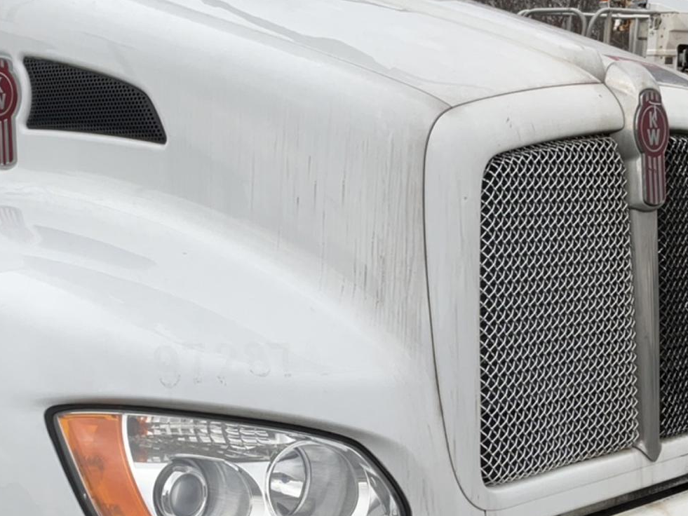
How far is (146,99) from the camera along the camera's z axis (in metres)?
2.60

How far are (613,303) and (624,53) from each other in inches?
30.7

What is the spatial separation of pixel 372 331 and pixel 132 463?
18.5 inches

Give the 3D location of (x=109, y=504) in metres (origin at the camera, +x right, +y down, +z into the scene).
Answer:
(-0.36, 0.38, 2.08)

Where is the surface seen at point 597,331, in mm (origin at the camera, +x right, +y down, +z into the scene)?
(475, 140, 2584)

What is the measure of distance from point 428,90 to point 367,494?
733 mm

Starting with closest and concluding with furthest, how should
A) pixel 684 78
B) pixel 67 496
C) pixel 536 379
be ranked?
pixel 67 496, pixel 536 379, pixel 684 78

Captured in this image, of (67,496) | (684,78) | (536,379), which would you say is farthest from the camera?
(684,78)

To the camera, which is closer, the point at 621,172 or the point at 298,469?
the point at 298,469

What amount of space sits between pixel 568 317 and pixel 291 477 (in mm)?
668

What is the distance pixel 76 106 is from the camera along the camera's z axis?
270 cm

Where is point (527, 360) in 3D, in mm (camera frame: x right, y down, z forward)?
(327, 183, 2454)

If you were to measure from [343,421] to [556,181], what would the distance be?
65 cm

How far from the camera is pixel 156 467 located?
6.90ft

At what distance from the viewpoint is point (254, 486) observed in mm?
2128

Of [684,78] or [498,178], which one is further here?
[684,78]

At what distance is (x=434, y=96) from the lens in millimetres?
2432

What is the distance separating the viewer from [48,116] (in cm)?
274

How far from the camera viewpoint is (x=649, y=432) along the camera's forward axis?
8.73 feet

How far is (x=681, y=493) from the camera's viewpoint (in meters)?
2.77

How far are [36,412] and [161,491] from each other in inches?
9.3

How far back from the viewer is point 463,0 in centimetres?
329

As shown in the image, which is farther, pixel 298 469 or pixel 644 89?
pixel 644 89
